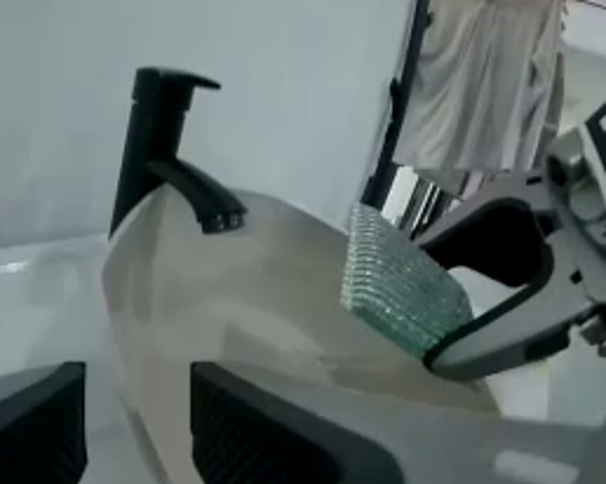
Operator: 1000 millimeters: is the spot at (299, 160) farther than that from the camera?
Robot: No.
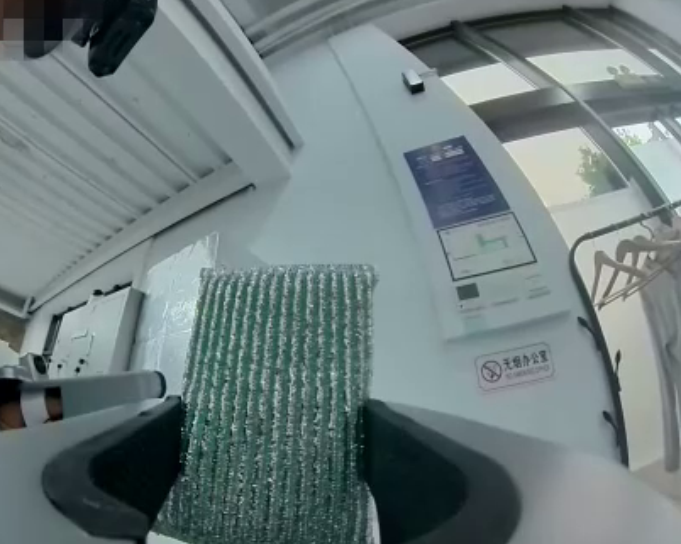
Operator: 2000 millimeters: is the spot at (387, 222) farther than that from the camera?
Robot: No.
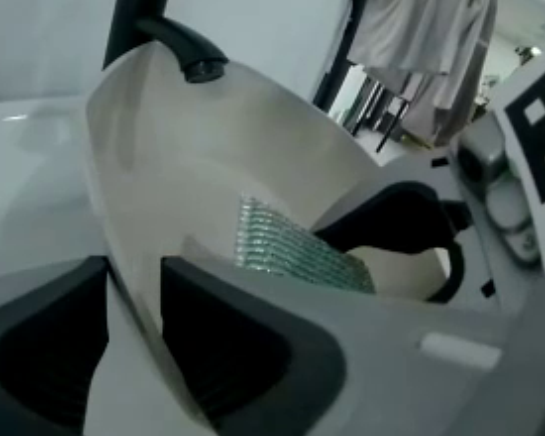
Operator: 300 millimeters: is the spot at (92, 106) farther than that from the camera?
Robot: No.
